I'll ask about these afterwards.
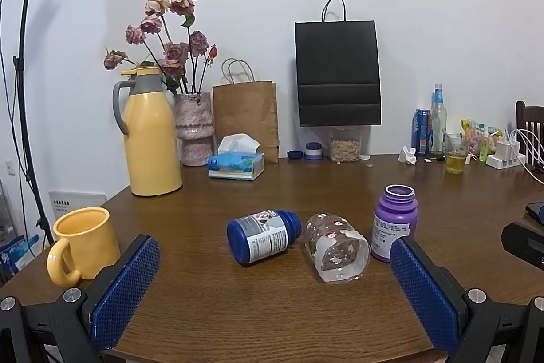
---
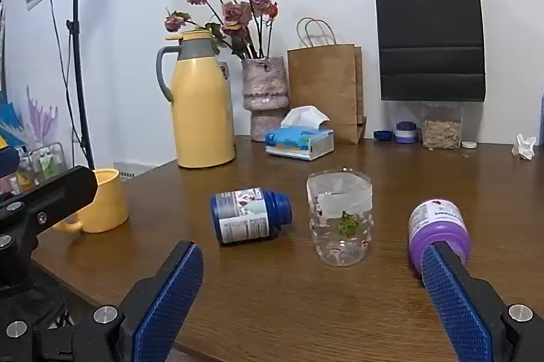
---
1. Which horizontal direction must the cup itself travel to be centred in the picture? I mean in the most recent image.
right
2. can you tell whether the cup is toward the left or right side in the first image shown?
right
